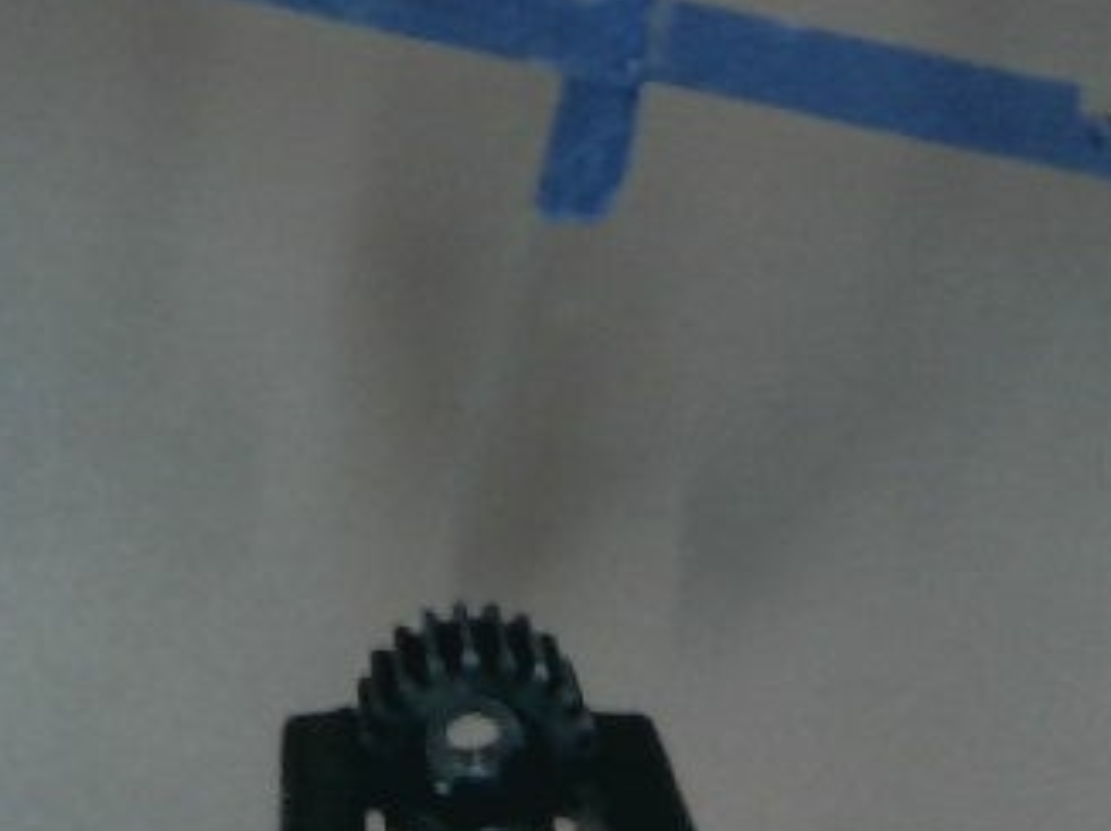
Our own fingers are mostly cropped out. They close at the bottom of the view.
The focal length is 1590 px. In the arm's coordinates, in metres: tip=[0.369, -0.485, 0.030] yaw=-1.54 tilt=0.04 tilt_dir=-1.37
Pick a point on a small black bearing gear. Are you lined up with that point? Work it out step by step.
Small black bearing gear: pixel (454, 679)
Where the gripper would land: (467, 815)
Gap right in the picture: about -0.002 m
Gap up in the picture: about 0.018 m
Picture right, in the arm's axes = (cos(yaw), sin(yaw)) = (cos(-1.54), sin(-1.54)) = (0.031, -1.000)
Picture up, in the arm's axes = (-sin(yaw), cos(yaw)) = (1.000, 0.031)
Move = gap right * picture right + gap up * picture up = -0.002 * (0.031, -1.000) + 0.018 * (1.000, 0.031) = (0.018, 0.003) m
New position = tip + move = (0.369, -0.485) + (0.018, 0.003) = (0.387, -0.482) m
Length of the move = sqrt(0.018^2 + 0.003^2) = 0.018 m
Lined up (within 0.02 m)? 0.018 < 0.02, so yes
